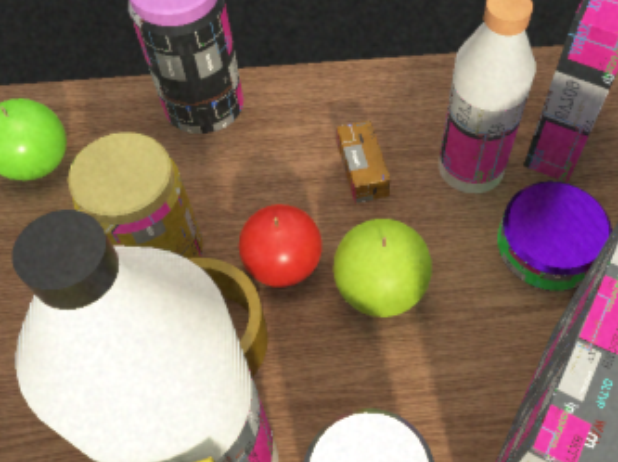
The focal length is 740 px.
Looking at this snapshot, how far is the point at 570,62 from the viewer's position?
1.690 feet

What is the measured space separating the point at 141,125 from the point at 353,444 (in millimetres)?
378

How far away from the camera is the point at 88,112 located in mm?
684

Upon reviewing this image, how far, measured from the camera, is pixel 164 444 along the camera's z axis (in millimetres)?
313

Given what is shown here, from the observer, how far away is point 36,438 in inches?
21.15

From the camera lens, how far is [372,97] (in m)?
0.68

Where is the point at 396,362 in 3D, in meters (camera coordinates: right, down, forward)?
(0.065, 0.098, 0.549)

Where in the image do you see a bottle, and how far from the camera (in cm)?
(136,359), 28.0 cm

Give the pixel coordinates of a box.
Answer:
(592, 56)

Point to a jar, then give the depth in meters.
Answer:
(136, 193), 0.502 meters

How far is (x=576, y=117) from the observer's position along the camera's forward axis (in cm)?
55.5

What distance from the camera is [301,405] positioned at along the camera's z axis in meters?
0.54

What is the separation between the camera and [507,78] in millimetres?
505

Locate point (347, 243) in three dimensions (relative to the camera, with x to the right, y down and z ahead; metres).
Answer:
(0.028, 0.010, 0.536)
